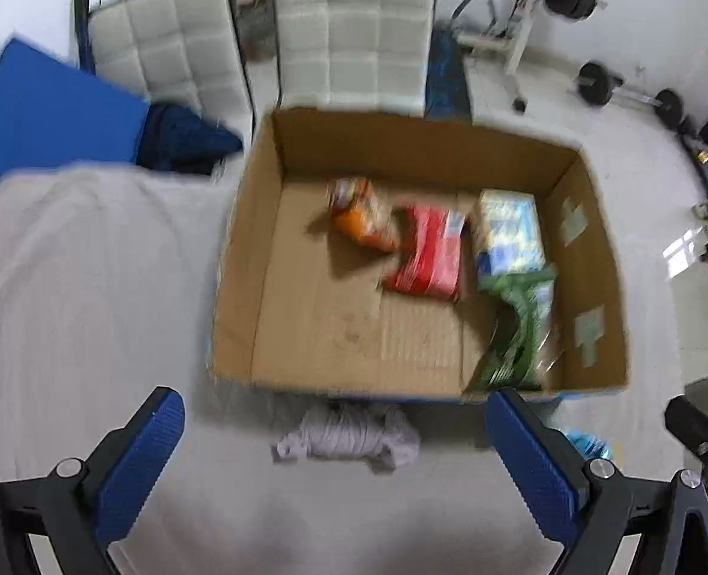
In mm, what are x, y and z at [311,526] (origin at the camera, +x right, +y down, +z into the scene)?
(-27, 165, 214)

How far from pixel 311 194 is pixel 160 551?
329mm

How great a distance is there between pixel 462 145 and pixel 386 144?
0.221ft

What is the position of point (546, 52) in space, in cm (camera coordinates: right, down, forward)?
(96.7, -113.3, 134.8)

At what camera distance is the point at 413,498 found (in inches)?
8.87

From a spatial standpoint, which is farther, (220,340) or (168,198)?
(168,198)

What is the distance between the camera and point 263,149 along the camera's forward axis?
26.4 centimetres

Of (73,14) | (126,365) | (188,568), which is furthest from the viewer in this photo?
(73,14)

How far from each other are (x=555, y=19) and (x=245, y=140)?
1549mm

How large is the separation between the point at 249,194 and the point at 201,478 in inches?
8.18

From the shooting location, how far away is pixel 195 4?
0.475 metres

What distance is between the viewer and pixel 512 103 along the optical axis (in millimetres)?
1273

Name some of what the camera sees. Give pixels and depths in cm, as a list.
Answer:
- cloth-covered tabletop [48,294]: 26.3 cm
- box [240,258]: 24.0 cm

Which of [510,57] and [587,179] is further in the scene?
[510,57]

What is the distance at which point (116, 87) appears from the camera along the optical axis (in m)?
0.506

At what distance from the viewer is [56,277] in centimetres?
27.1

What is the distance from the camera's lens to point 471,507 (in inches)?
8.75

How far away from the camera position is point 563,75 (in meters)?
1.417
